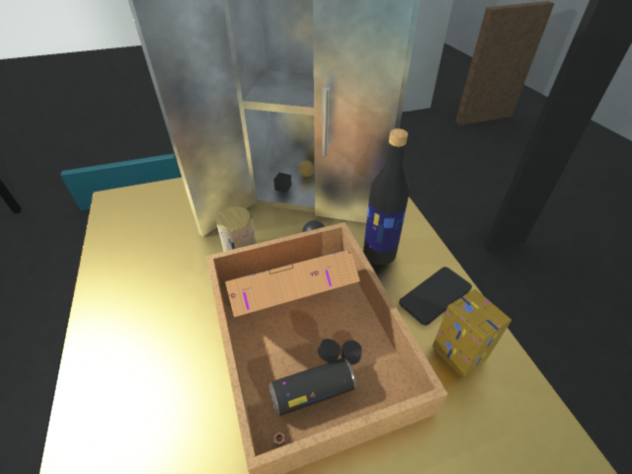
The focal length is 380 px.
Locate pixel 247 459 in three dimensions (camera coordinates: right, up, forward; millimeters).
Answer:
(-91, -294, 505)

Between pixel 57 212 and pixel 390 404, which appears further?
pixel 57 212

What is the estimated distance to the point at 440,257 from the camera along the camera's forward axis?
86.1cm

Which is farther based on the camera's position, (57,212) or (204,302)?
(57,212)

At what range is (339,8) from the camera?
2.065 ft

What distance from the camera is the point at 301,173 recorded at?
1.04 meters

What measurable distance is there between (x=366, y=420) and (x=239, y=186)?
0.60m

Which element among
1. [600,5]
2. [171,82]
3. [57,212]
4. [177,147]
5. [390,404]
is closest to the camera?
[390,404]

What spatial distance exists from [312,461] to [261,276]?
286 millimetres

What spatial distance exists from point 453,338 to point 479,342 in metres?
0.06

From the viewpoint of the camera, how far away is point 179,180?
3.530ft

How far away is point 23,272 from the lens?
1.92 m

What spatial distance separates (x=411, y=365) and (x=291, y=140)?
0.66m

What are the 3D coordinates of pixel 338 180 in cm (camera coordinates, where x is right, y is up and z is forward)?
(5.0, 12.9, 86.9)

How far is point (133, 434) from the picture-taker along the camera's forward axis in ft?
1.96

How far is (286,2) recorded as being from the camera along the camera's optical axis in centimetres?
80.5

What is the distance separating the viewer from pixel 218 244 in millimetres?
895
